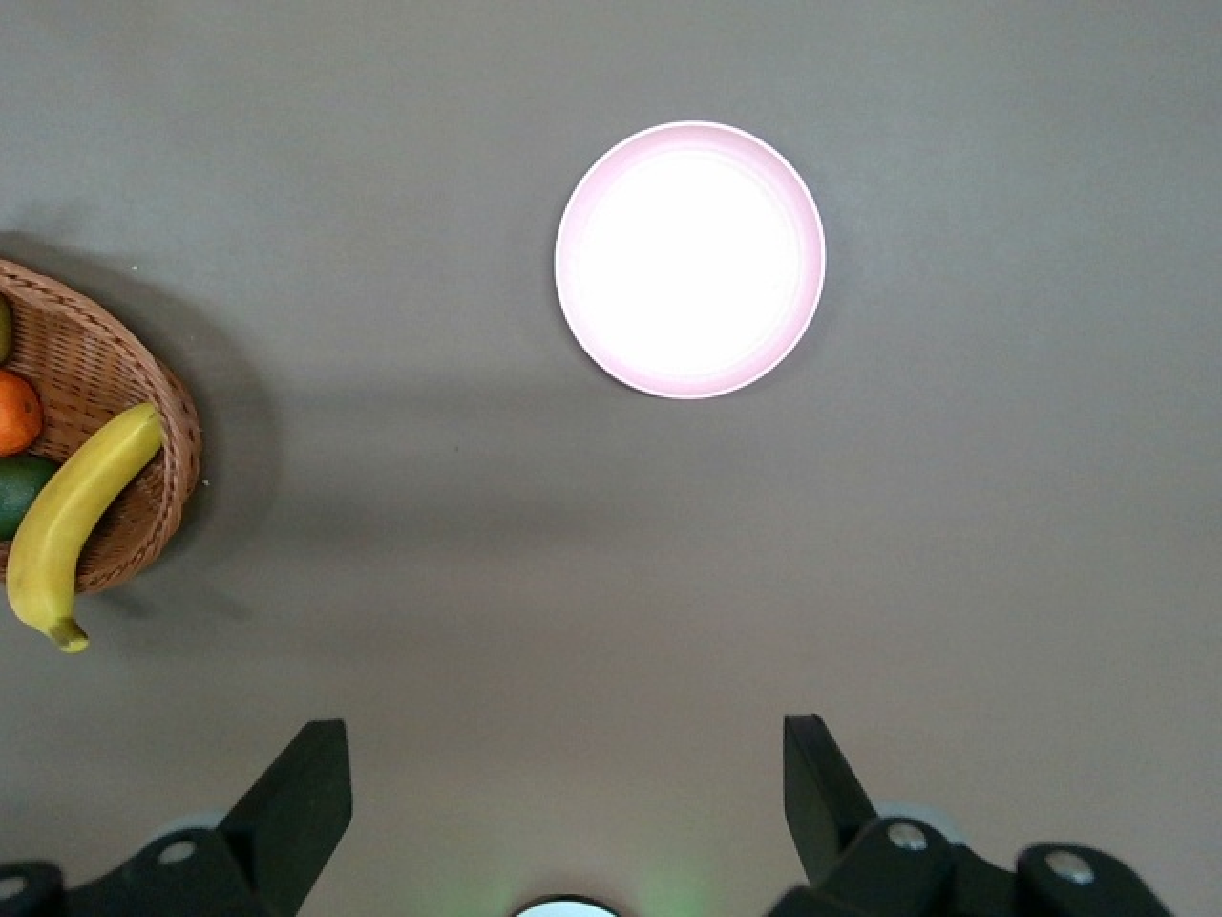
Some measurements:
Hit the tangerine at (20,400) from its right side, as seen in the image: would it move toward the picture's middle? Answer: no
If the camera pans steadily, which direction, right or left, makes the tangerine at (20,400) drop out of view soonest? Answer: right
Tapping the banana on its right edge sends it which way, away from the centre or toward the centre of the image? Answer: away from the centre
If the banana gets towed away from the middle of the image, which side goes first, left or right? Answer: left
